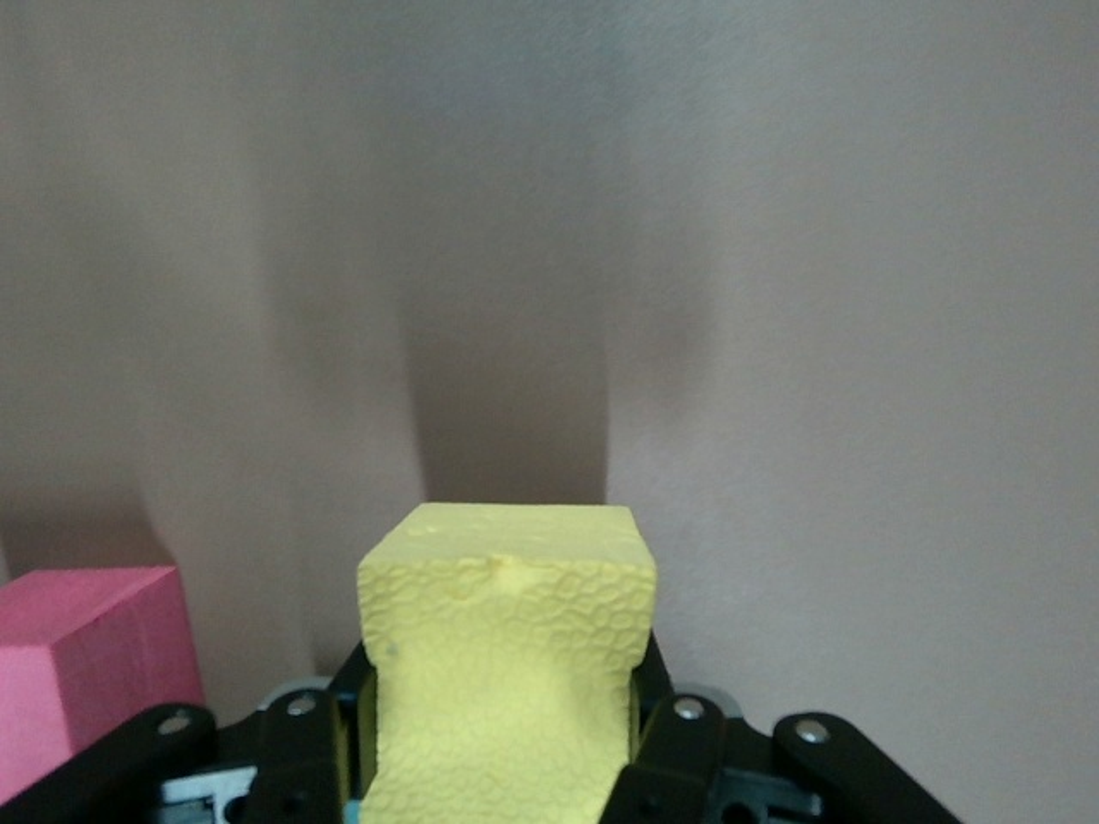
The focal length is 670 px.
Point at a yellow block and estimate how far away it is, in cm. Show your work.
Pixel: (509, 613)
Edges: (375, 663), (637, 663)
Size in pixels = 637 - 375 = 262 px
Actual size ≈ 5.1 cm
Distance from the camera = focal length · actual size / size in pixels = 670 · 5.1 / 262 = 13.0 cm
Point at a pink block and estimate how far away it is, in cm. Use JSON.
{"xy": [97, 648], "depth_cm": 20.9}
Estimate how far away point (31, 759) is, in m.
0.198
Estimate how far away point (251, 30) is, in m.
0.213
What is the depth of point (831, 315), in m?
0.215
